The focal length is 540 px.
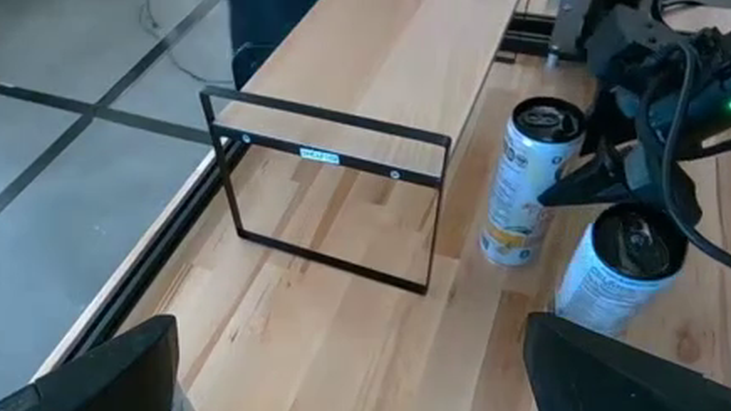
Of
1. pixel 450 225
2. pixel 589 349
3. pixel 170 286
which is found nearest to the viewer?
pixel 589 349

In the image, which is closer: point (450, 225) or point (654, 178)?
point (654, 178)

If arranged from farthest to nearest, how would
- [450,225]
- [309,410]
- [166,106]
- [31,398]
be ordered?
[166,106] → [450,225] → [309,410] → [31,398]

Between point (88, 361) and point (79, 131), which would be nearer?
point (88, 361)

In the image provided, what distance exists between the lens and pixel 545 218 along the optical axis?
496mm

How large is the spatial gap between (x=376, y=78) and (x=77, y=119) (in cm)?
196.7

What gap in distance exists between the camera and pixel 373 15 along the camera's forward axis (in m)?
0.56

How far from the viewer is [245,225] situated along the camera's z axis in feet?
1.85

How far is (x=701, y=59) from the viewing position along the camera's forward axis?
1.207 feet

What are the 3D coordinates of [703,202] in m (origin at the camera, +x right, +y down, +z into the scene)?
(0.338, -0.002, 0.587)

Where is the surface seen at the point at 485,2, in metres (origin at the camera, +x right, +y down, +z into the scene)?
(0.118, -0.203, 0.578)

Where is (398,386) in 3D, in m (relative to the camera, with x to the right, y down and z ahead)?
(0.026, 0.150, 0.444)

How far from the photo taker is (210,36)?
8.205 ft

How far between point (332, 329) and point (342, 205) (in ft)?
0.50

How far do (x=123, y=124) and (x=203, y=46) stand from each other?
59.7 centimetres

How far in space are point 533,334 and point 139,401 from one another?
0.07 m

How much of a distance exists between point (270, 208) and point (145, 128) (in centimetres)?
165.0

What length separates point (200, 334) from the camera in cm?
47.3

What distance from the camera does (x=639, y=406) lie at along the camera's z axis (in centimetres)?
7.7

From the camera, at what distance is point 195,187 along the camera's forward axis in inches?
22.85

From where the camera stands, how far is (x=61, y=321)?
4.679 ft

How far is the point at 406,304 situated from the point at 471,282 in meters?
0.07

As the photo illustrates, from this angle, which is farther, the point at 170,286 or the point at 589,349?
the point at 170,286
